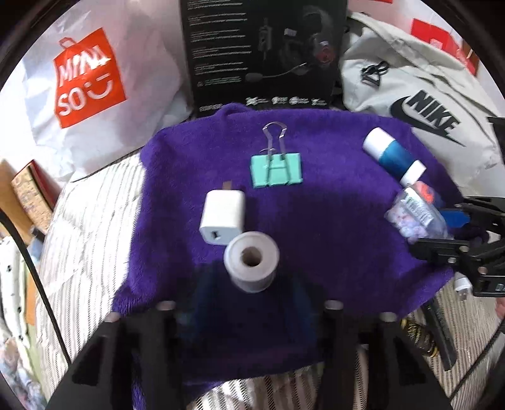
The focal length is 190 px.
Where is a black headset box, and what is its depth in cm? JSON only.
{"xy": [262, 54], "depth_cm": 17.6}
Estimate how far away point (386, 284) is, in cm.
11.5
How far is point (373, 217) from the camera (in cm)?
14.8
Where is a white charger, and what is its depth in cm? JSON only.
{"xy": [221, 224], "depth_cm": 11.6}
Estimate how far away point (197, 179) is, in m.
0.17
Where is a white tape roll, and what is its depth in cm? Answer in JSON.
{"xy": [251, 255], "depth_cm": 10.8}
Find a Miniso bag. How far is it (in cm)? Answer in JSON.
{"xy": [125, 86], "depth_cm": 12.1}
